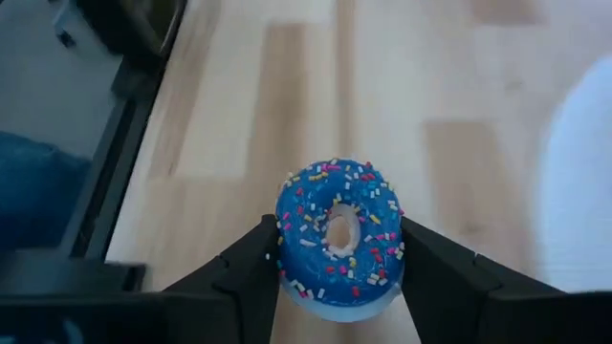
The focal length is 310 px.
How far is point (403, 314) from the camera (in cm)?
11.3
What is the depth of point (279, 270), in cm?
9.4
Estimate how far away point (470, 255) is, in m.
0.07
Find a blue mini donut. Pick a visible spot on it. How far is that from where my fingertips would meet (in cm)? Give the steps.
Where the fingertips would meet: pixel (334, 228), depth ≈ 10.9 cm
Blue mini donut: pixel (335, 280), depth ≈ 8.7 cm
Forward = object depth − fingertip depth = 8.7 − 10.9 = -2.2 cm
Right of the fingertips ≈ -0.2 cm
Down from the fingertips ≈ 1.1 cm
Distance = √(forward² + right² + down²) = √((-2.2)² + (-0.2)² + 1.1²) = 2.5 cm
